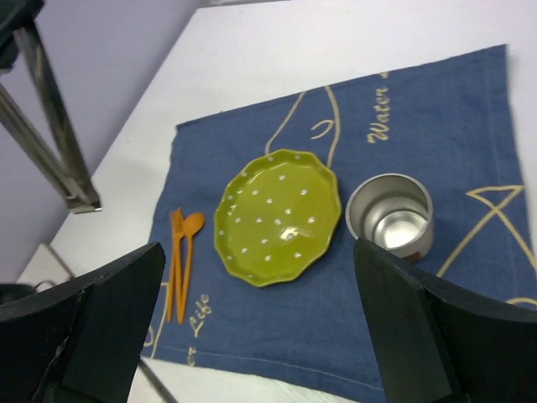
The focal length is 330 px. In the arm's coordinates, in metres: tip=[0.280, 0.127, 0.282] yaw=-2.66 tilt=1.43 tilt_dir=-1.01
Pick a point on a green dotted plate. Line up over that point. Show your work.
Green dotted plate: at (279, 215)
Going straight down, the gripper lands at: (386, 331)
Gap right in the image ≈ -0.115 m
Gap up in the image ≈ 0.160 m
Image right, in the arm's axes = (cos(yaw), sin(yaw)) = (cos(-2.66), sin(-2.66)) = (-0.886, -0.463)
Image up, in the arm's axes = (-sin(yaw), cos(yaw)) = (0.463, -0.886)
Move = gap right × image right + gap up × image up = -0.115 × (-0.886, -0.463) + 0.160 × (0.463, -0.886) = (0.176, -0.089) m
Goal = tip + move = (0.280, 0.127) + (0.176, -0.089) = (0.456, 0.038) m
Length of the move = √(0.176² + (-0.089)²) = 0.197 m
Lined up before moving (within 0.02 m)? 0.197 ≥ 0.02, so no
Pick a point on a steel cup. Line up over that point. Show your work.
Steel cup: at (390, 215)
Going straight down, the gripper lands at: (386, 331)
Gap right in the image ≈ 0.030 m
Gap up in the image ≈ 0.114 m
Image right, in the arm's axes = (cos(yaw), sin(yaw)) = (cos(-2.66), sin(-2.66)) = (-0.886, -0.463)
Image up, in the arm's axes = (-sin(yaw), cos(yaw)) = (0.463, -0.886)
Move = gap right × image right + gap up × image up = 0.030 × (-0.886, -0.463) + 0.114 × (0.463, -0.886) = (0.026, -0.115) m
Goal = tip + move = (0.280, 0.127) + (0.026, -0.115) = (0.306, 0.012) m
Length of the move = √(0.026² + (-0.115)²) = 0.118 m
Lined up before moving (within 0.02 m)? 0.118 ≥ 0.02, so no
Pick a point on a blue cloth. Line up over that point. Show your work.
Blue cloth: at (437, 126)
Going straight down, the gripper lands at: (386, 331)
Gap right in the image ≈ 0.103 m
Gap up in the image ≈ 0.221 m
Image right, in the arm's axes = (cos(yaw), sin(yaw)) = (cos(-2.66), sin(-2.66)) = (-0.886, -0.463)
Image up, in the arm's axes = (-sin(yaw), cos(yaw)) = (0.463, -0.886)
Move = gap right × image right + gap up × image up = 0.103 × (-0.886, -0.463) + 0.221 × (0.463, -0.886) = (0.011, -0.243) m
Goal = tip + move = (0.280, 0.127) + (0.011, -0.243) = (0.291, -0.116) m
Length of the move = √(0.011² + (-0.243)²) = 0.243 m
Lined up before moving (within 0.02 m)? 0.243 ≥ 0.02, so no
